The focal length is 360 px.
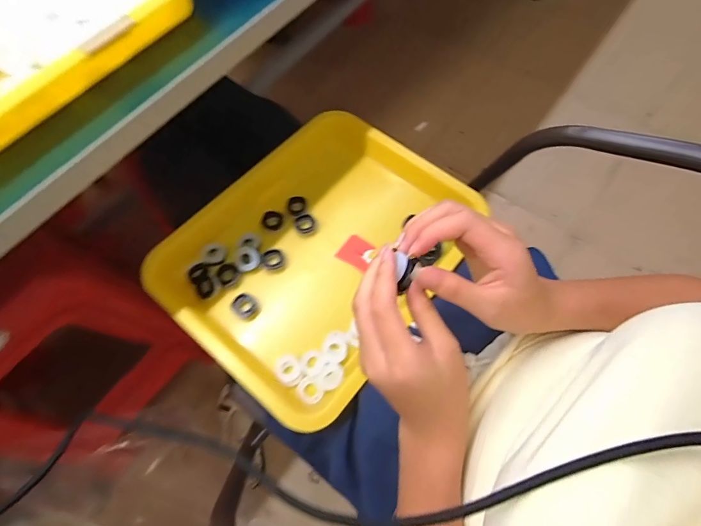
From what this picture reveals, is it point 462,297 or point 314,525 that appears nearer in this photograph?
point 462,297

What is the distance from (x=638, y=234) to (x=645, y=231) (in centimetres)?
1.4

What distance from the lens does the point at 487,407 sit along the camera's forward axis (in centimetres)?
28.2

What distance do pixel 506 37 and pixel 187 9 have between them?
175.2cm

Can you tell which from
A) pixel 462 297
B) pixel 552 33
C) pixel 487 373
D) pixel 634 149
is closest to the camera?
pixel 462 297

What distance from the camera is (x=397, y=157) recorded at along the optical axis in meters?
0.46

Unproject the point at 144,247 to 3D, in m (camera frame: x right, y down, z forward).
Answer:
(-0.330, -0.024, 0.578)

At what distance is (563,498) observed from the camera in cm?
18.0

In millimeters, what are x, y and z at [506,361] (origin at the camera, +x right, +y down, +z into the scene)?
(129, 82, 299)

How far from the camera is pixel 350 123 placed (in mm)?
480

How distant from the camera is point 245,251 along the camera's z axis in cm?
40.7

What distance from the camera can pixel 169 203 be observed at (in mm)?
568

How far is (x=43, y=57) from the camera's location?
27.2 cm

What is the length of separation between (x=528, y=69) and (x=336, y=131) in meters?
1.62

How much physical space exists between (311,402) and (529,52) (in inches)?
72.50

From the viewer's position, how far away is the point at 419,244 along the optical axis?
24.0 centimetres

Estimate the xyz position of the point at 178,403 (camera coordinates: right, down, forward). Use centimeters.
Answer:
(-35.2, 28.7, 73.8)

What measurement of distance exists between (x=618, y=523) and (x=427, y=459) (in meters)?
0.12

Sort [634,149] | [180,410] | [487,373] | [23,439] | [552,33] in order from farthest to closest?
[552,33], [180,410], [23,439], [634,149], [487,373]

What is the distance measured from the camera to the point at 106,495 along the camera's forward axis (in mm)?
641

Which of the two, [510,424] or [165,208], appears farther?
[165,208]

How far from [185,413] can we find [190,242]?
0.51m

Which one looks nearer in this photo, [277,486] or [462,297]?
[462,297]
